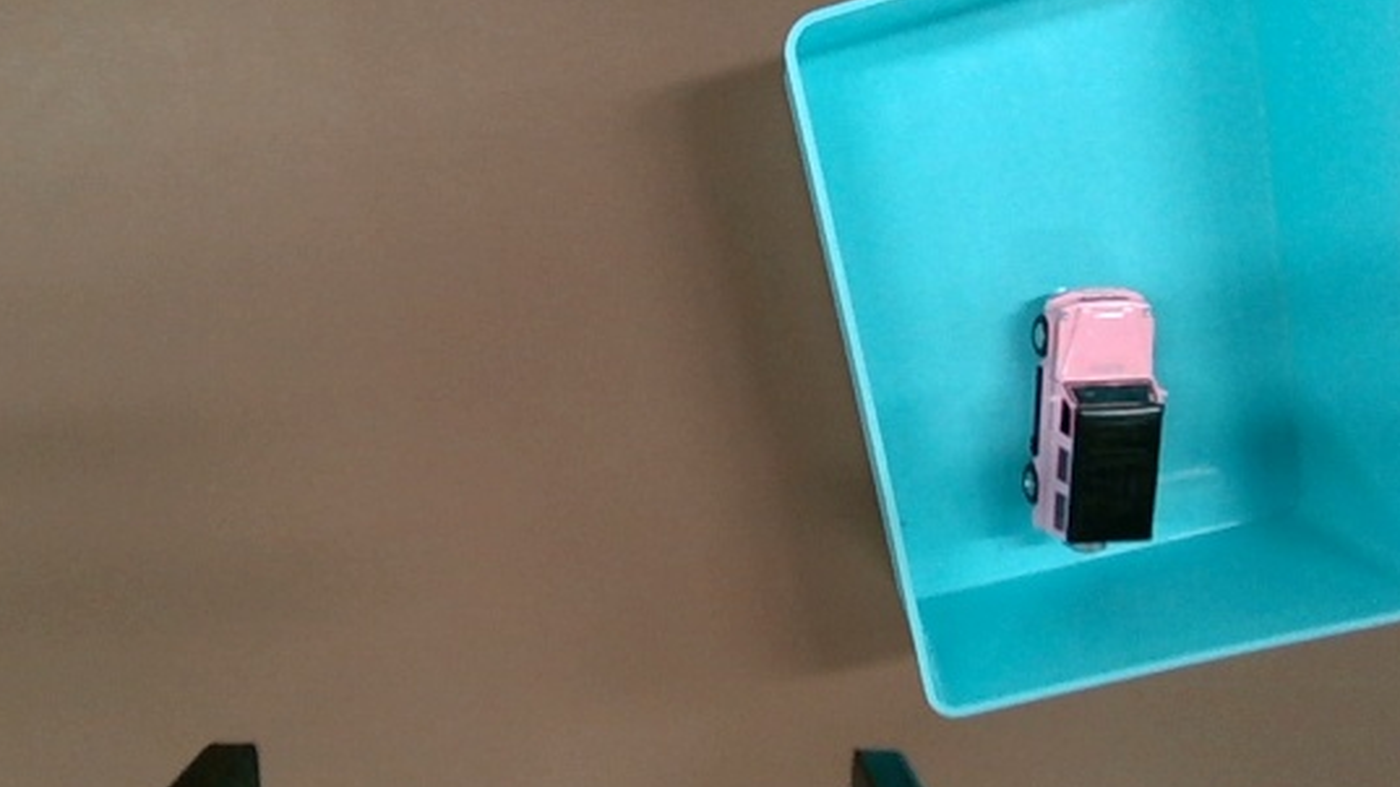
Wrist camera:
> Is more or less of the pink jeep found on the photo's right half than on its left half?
More
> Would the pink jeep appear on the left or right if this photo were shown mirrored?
Left
